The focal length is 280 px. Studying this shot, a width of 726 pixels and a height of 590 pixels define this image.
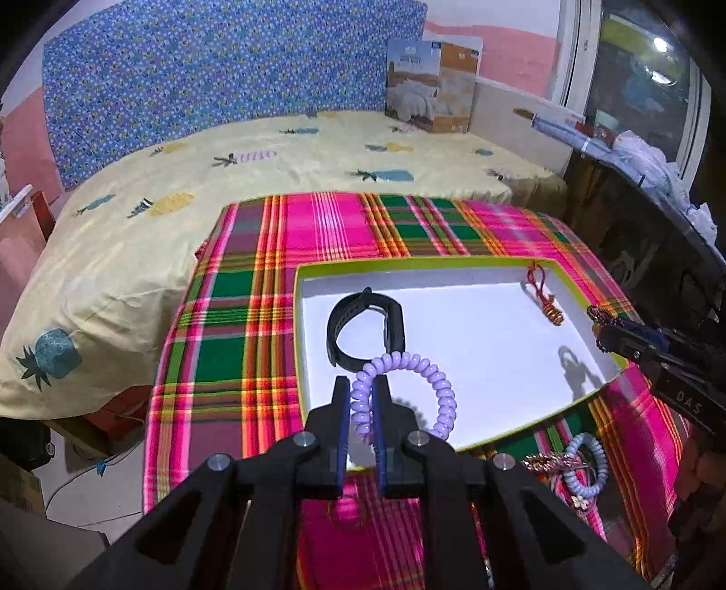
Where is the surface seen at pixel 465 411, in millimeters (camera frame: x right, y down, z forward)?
(72, 67, 170)

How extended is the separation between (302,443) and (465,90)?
159.9cm

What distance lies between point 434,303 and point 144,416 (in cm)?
72.1

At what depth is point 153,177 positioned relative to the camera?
1.949ft

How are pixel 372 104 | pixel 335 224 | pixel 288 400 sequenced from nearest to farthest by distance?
pixel 288 400
pixel 335 224
pixel 372 104

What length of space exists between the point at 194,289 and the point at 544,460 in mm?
314

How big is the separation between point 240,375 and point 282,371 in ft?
0.096

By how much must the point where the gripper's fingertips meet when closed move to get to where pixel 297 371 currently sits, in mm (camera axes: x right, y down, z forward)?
(-33, -2, 17)

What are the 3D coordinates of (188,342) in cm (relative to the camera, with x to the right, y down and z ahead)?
(-13.2, 2.4, 18.6)

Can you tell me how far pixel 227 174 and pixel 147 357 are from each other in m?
0.493

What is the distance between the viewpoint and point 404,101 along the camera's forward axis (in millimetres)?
1156

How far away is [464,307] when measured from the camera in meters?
0.236

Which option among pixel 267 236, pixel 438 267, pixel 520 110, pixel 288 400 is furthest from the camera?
pixel 520 110

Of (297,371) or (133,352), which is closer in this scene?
(297,371)

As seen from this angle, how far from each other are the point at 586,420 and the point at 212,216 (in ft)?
1.987

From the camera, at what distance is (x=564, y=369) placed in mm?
197

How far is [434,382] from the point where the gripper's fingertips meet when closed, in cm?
3.9

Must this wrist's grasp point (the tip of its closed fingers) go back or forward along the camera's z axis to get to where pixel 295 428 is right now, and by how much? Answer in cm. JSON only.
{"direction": "forward", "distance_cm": 2.6}

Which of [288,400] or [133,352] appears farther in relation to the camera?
[133,352]

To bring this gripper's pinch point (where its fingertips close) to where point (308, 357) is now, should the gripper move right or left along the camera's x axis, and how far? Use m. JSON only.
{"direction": "left", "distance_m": 0.035}

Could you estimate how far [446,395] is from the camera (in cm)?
12.9

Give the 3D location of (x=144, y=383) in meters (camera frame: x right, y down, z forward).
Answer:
(-0.403, 0.135, 0.397)

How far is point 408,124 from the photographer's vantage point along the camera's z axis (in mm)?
1218

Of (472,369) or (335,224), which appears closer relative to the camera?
(472,369)

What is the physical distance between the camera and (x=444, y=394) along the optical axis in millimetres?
130

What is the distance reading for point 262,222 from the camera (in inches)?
11.88

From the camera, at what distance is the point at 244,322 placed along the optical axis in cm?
20.5
